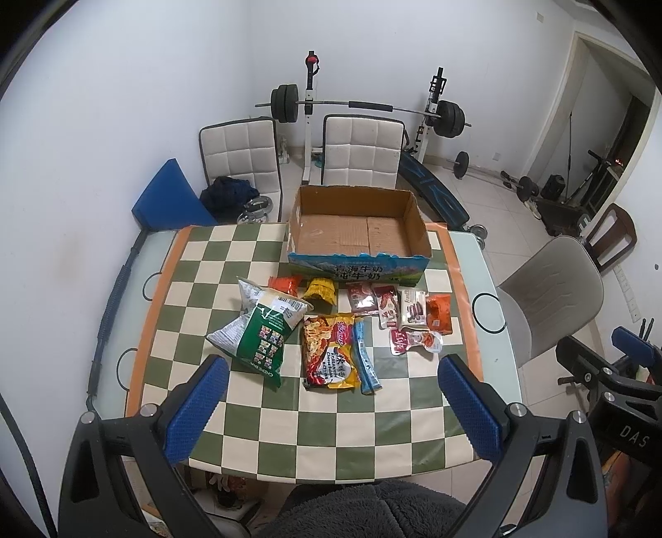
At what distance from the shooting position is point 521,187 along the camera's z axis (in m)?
2.116

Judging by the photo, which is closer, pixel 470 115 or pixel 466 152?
pixel 470 115

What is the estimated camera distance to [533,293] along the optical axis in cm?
86.2

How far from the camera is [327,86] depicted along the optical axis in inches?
65.55

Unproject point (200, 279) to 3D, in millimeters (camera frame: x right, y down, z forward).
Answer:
(-364, -4, 633)

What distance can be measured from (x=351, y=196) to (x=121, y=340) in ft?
2.593

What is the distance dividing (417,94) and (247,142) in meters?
1.615

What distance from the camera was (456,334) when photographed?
57.6 centimetres

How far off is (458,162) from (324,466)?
106.15 inches

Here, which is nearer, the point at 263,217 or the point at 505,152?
the point at 263,217

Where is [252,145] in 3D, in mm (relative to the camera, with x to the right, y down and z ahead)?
(-398, -668, 1085)

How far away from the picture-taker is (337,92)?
1712mm

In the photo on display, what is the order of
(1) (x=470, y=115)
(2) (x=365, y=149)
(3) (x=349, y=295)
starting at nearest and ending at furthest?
(3) (x=349, y=295) < (2) (x=365, y=149) < (1) (x=470, y=115)

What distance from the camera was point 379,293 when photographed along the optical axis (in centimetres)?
63.0

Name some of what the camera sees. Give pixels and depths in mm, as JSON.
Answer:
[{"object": "small packets", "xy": [408, 315], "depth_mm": 572}, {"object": "green chip bag", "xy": [261, 335], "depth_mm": 468}, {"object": "checkered table", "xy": [290, 431], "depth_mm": 447}, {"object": "blue stick pack", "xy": [366, 360], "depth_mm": 517}, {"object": "yellow noodle pack", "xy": [329, 352], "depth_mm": 504}, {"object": "open cardboard box", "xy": [358, 232], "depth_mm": 735}]

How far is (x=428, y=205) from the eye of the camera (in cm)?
192.9

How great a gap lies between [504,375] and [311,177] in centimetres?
202.9

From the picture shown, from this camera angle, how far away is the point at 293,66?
1483 millimetres
